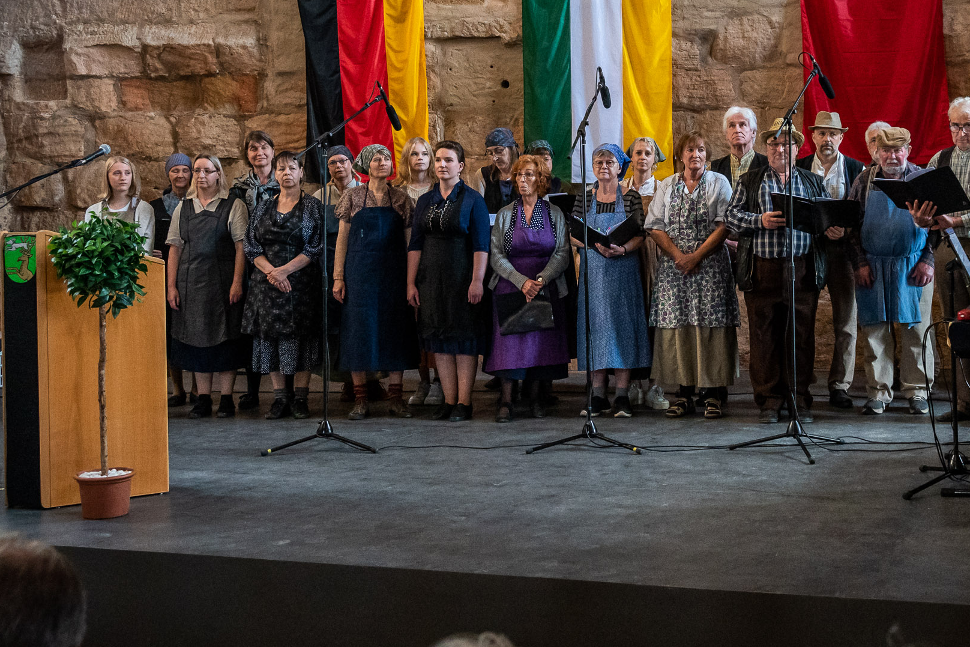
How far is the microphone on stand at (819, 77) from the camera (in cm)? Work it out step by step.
Opposite edges: (803, 51), (835, 97)
Real span: about 24.8 cm
Span in the image = sqrt((835 - 803)^2 + (97 - 51)^2) = 56 px
Focal length: about 1040 px
Depth = focal length * real span / span in the image = 1040 * 24.8 / 56 = 460.6 cm
